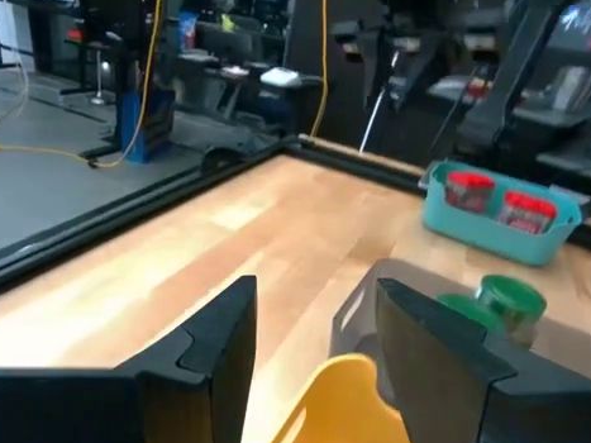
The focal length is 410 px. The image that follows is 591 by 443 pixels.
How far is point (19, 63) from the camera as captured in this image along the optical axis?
3996mm

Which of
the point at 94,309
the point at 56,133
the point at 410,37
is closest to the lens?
the point at 94,309

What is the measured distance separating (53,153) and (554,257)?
3080mm

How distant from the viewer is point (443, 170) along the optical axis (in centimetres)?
68.6

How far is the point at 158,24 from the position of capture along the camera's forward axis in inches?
87.76

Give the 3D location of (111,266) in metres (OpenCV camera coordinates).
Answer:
(-0.197, 0.048, 0.425)

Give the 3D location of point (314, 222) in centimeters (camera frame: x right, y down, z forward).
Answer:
(2.7, 0.1, 60.9)

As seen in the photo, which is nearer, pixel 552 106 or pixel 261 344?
pixel 261 344

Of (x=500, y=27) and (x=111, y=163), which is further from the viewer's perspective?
(x=111, y=163)

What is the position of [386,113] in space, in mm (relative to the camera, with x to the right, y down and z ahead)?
(259, -311, 1201)

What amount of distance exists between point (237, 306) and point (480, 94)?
110.8 cm

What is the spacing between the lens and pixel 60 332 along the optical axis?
0.333m

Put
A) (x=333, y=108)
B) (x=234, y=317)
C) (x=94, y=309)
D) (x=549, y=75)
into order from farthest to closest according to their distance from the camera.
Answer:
(x=333, y=108), (x=549, y=75), (x=94, y=309), (x=234, y=317)

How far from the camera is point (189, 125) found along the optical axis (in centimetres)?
367.9

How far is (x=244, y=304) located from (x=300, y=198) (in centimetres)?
59.5

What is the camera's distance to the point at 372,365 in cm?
26.1

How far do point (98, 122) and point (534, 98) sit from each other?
136.01 inches

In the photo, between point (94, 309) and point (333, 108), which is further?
point (333, 108)

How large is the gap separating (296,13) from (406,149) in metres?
2.123

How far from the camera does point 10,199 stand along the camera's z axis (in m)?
2.173

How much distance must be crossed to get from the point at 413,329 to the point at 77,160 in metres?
3.144

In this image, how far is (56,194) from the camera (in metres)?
2.306

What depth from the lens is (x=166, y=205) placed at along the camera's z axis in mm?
561
